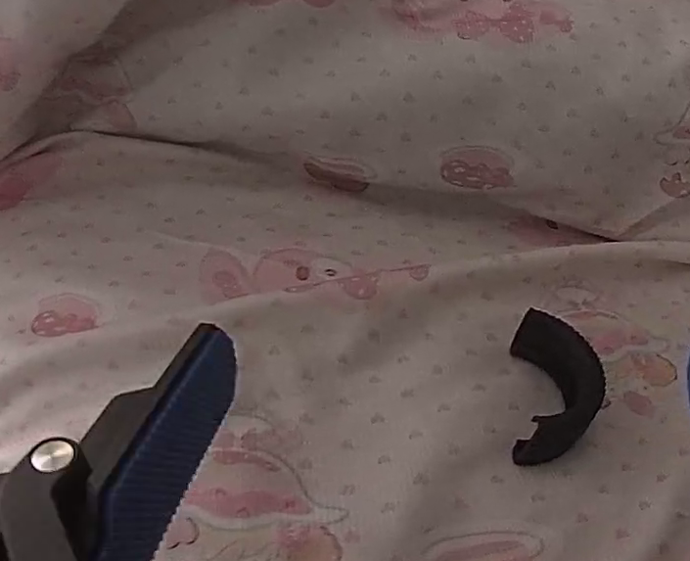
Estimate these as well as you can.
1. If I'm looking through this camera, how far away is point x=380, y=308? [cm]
about 19.6 cm
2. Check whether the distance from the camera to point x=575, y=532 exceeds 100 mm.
yes
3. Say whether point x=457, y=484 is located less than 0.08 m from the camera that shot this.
no
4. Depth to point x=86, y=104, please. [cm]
about 24.4 cm
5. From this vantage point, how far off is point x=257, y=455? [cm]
about 16.6 cm
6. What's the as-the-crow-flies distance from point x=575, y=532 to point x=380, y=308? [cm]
about 9.3 cm
